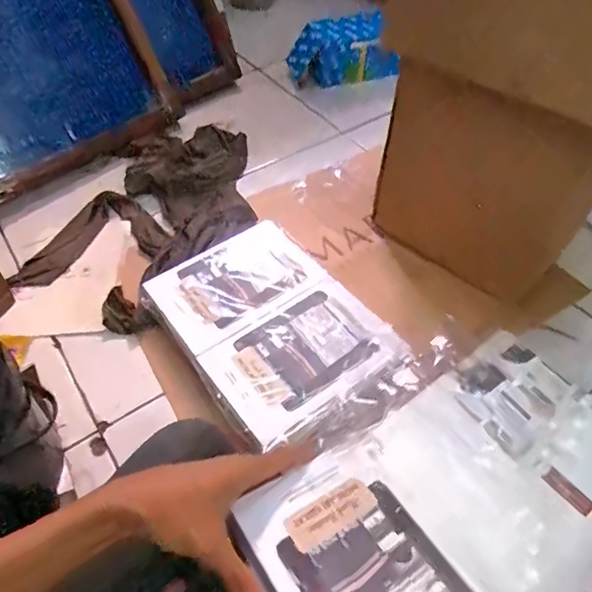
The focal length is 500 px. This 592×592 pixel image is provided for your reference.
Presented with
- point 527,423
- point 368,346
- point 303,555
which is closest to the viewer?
point 303,555

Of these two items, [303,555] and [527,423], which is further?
[527,423]

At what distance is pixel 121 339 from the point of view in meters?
0.659

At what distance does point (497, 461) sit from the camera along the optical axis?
1.552 feet

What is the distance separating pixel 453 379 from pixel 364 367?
97 mm

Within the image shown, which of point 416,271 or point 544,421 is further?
point 416,271

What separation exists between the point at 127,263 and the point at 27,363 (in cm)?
19.7

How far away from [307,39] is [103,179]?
1.614ft

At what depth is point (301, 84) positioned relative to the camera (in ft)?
3.508

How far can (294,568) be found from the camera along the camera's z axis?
0.369 m

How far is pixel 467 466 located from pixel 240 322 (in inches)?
11.85

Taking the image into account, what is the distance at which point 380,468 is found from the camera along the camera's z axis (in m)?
0.454

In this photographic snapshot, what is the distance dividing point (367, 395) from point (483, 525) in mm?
164

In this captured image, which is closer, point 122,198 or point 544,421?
point 544,421

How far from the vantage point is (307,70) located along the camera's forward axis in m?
1.047

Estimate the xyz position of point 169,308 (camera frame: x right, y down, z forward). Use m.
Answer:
(-0.157, 0.015, 0.622)

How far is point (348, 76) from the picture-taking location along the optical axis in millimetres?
1058

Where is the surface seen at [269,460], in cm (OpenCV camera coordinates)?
(-2.2, 13.9, 42.7)

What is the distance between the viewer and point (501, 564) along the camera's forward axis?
0.411 meters

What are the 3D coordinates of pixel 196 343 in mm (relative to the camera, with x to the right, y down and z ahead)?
(-117, 56, 593)

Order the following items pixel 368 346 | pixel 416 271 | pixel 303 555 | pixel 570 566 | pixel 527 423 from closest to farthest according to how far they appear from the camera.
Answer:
pixel 303 555 < pixel 570 566 < pixel 527 423 < pixel 368 346 < pixel 416 271

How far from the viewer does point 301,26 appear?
0.989m

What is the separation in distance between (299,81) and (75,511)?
956mm
